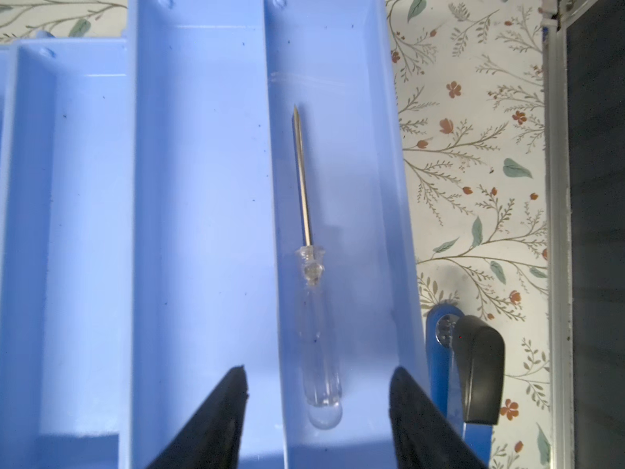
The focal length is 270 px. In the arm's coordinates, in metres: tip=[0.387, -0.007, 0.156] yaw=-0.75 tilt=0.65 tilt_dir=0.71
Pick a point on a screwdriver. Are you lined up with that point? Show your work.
Screwdriver: pixel (317, 323)
Spot straight below the gripper: (309, 355)
Gap right in the picture ≈ 0.003 m
Gap up in the picture ≈ 0.015 m
Picture right, in the arm's axes = (cos(yaw), sin(yaw)) = (cos(-0.75), sin(-0.75)) = (0.732, -0.682)
Picture up, in the arm's axes = (-sin(yaw), cos(yaw)) = (0.682, 0.732)
Move = gap right × picture right + gap up × picture up = 0.003 × (0.732, -0.682) + 0.015 × (0.682, 0.732) = (0.012, 0.009) m
New position = tip + move = (0.387, -0.007) + (0.012, 0.009) = (0.399, 0.002) m
Length of the move = √(0.012² + 0.009²) = 0.015 m
Lined up (within 0.02 m)? 0.015 < 0.02, so yes
